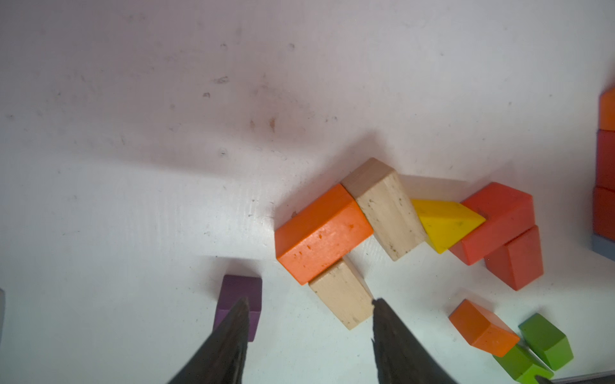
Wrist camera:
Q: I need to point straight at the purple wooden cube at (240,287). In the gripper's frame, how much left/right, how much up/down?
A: left: 49 mm and down: 43 mm
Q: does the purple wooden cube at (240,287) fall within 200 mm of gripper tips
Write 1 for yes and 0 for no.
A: 1
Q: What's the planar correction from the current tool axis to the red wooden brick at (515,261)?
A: right: 171 mm and down: 42 mm
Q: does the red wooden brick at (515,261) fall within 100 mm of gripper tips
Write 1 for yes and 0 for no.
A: 0
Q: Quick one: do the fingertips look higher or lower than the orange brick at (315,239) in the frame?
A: lower
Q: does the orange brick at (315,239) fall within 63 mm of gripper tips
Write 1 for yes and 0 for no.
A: 1
